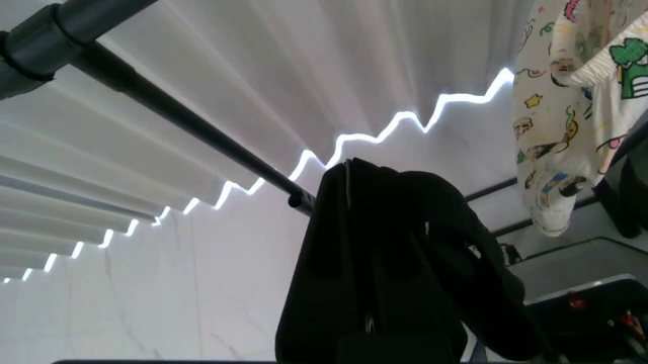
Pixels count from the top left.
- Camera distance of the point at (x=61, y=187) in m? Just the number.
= 1.28
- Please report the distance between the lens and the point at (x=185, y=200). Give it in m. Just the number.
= 1.56
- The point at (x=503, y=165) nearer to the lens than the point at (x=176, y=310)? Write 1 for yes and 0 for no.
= 1
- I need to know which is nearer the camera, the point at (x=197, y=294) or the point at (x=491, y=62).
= point at (x=491, y=62)
